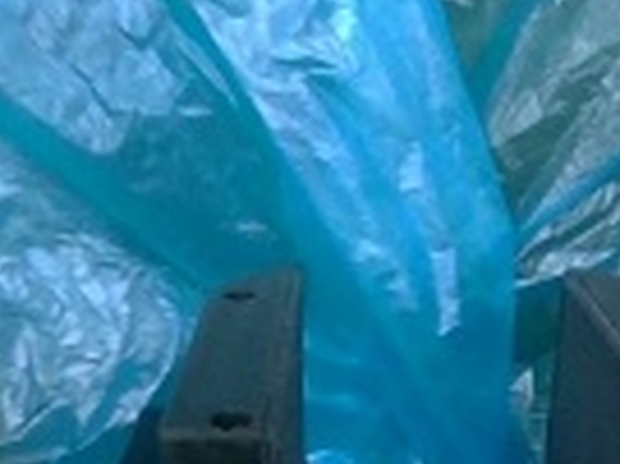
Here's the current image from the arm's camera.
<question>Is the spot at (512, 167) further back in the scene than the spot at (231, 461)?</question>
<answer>Yes.</answer>
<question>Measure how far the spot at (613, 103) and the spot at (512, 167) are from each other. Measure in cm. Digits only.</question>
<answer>1.5</answer>
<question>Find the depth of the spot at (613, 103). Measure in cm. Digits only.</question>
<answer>10.5</answer>
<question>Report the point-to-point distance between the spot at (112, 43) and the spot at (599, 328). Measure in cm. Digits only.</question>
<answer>5.5</answer>
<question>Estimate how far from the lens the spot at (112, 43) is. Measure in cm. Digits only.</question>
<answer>10.3</answer>
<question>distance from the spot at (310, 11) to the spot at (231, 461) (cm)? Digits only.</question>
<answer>4.0</answer>
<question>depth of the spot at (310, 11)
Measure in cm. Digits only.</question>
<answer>8.9</answer>
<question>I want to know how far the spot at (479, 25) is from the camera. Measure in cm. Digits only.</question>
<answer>9.9</answer>
